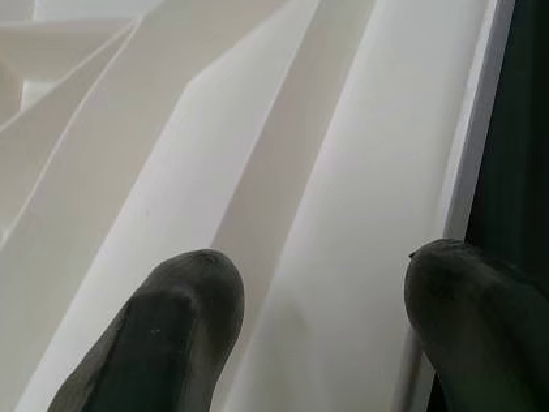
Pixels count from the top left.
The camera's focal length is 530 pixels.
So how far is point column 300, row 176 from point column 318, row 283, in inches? Around 1.4 in.
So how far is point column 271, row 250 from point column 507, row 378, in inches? Around 3.6 in.
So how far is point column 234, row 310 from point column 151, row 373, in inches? Around 1.5 in.
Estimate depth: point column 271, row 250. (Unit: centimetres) I'd estimate 14.8 cm.
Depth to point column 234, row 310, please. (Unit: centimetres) Depth: 9.7 cm.
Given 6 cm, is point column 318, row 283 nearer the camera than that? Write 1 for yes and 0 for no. 0
